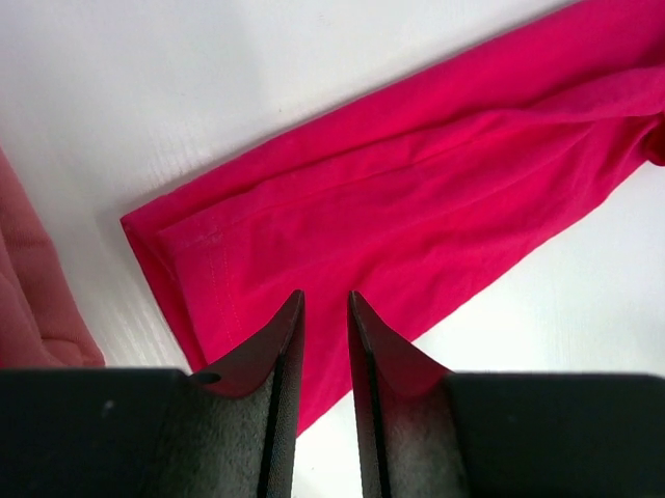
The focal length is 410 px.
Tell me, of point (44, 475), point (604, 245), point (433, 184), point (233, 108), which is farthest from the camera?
point (604, 245)

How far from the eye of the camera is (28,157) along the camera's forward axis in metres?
0.155

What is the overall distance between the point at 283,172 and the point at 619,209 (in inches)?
14.78

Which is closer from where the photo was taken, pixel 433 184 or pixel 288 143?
pixel 288 143

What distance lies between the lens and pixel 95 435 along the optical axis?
3.1 cm

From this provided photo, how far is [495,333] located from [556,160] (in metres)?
0.146

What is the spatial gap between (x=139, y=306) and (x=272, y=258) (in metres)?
0.066

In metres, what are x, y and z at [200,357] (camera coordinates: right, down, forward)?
(-0.067, 0.053, 0.203)

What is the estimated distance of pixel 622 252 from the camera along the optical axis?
434mm

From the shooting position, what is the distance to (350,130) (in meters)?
0.222

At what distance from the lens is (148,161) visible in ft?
0.579

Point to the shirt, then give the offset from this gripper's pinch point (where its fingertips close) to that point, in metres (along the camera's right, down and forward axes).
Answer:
(416, 187), offset (0.054, -0.058, 0.101)

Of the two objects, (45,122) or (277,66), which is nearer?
(45,122)

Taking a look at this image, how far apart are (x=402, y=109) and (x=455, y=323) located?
0.533 feet

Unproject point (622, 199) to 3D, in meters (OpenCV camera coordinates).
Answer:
(0.294, -0.052, 0.409)

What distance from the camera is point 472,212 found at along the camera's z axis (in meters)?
0.283

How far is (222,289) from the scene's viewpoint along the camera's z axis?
0.200m

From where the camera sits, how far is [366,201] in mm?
235
